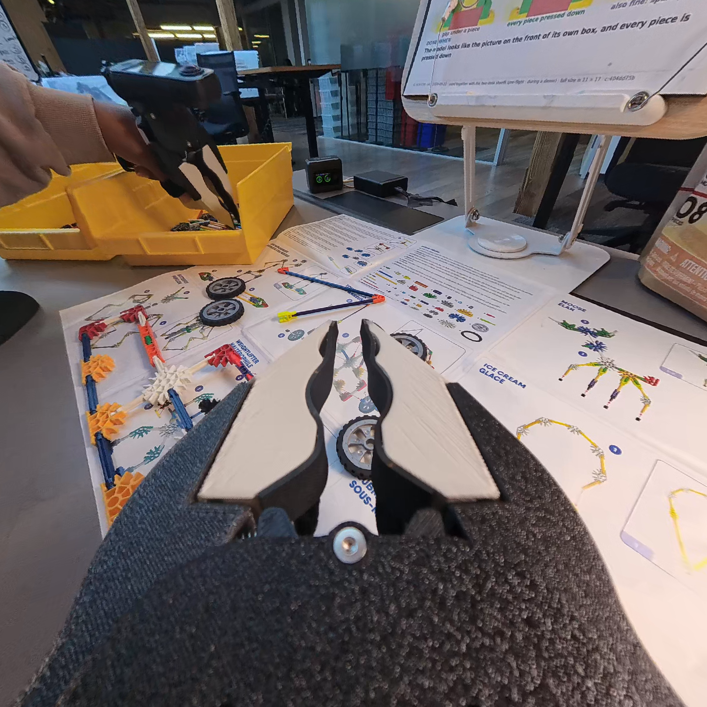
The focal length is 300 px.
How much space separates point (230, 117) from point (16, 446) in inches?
154.32

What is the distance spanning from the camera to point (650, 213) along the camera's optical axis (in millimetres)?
1452

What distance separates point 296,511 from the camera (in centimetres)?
7.2

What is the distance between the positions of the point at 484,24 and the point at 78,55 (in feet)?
24.319

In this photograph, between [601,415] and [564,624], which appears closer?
[564,624]

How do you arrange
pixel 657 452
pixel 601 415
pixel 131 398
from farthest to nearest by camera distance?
pixel 131 398
pixel 601 415
pixel 657 452

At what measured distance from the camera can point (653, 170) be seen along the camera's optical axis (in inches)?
55.57

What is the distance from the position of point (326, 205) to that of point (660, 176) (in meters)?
1.761

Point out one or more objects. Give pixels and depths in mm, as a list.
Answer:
- document stand (497, 241): 407 mm
- bin (264, 183): 424 mm
- printed instruction sheet (535, 382): 235 mm
- loose wheel (357, 446): 199 mm
- cardboard box (677, 260): 294 mm

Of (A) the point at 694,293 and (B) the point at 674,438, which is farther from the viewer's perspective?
(A) the point at 694,293

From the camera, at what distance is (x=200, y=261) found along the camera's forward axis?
0.408 meters

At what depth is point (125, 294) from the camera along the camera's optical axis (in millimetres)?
371

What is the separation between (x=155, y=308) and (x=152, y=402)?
158 mm

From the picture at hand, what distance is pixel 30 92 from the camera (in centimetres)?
31.5

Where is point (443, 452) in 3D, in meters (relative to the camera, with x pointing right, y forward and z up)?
(0.022, 0.073, -0.024)

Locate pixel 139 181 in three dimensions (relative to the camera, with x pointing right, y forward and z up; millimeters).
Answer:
(-329, 455, 264)

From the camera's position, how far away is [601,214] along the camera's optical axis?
2249 millimetres

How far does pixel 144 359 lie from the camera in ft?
0.926
